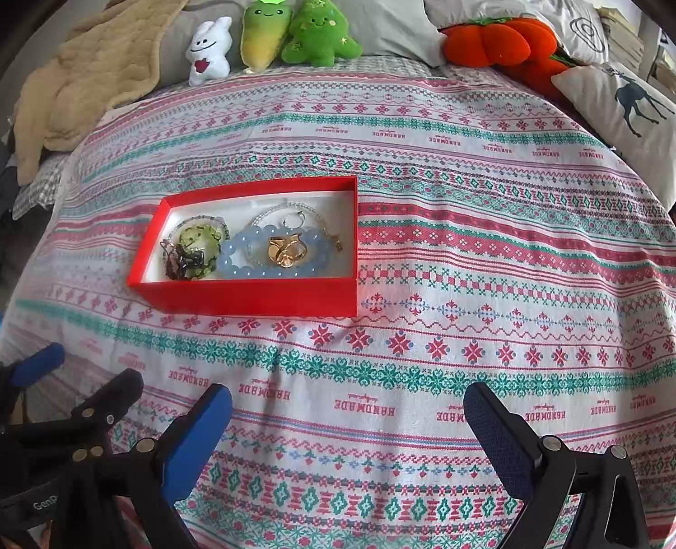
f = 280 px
Point to the red box, then give the depth in centimetres.
[257, 297], 18.3 cm
